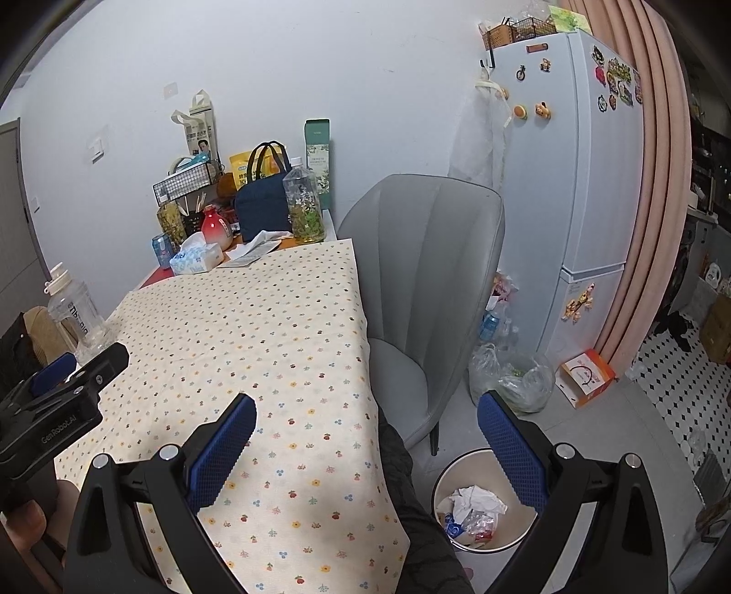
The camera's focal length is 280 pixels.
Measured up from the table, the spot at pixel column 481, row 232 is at 3.3 in.
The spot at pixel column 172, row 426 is 0.0 in above the table.
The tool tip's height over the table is 6.1 in.
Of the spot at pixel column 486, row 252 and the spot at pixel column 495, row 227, the spot at pixel column 486, row 252 is lower.
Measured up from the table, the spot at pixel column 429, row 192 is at 4.5 in.
